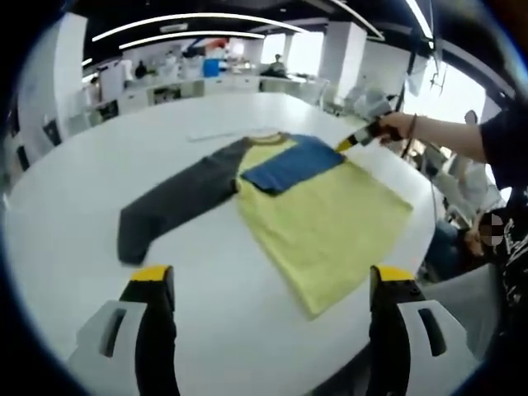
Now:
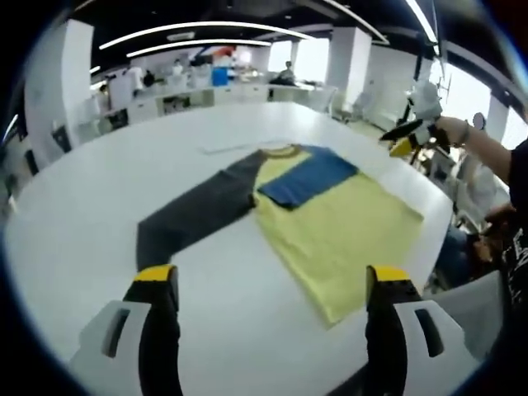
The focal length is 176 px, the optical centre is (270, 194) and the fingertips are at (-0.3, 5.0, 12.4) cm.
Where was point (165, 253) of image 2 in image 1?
[145, 239]
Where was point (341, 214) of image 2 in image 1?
[327, 201]
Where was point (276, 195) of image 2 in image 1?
[259, 181]
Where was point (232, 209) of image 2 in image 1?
[214, 195]
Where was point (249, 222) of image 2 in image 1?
[230, 207]
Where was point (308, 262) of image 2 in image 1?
[290, 250]
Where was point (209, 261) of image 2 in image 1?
[189, 247]
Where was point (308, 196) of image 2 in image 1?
[292, 183]
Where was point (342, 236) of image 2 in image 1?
[327, 223]
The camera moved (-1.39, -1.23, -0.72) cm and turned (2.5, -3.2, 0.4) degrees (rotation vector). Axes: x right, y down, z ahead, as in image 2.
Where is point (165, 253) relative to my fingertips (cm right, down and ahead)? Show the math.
Match in image 1: (145, 239)
Lens distortion: too large to triangulate
Depth ≈ 22.3 cm
Right of the camera ≈ -16.2 cm
Down from the camera ≈ 9.0 cm
Offset = (right, down, depth) - fingertips = (-16.2, 9.0, 22.3) - (-0.3, 5.0, 12.4) = (-15.9, 4.0, 9.9) cm
Would closing now pinch that exact spot? no
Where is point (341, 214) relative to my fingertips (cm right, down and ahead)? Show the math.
Match in image 1: (327, 201)
Lens distortion: small
Corrected for the turn = (327, 201) rotated by (-2.5, 3.2, -0.4) degrees = (338, 208)
Parallax in y = 208 - 214 = -6 px, too small to triangulate
Depth ≈ 32.1 cm
Right of the camera ≈ 13.9 cm
Down from the camera ≈ 4.0 cm
Offset = (right, down, depth) - fingertips = (13.9, 4.0, 32.1) - (-0.3, 5.0, 12.4) = (14.2, -1.0, 19.7) cm
Would closing now pinch that exact spot? no
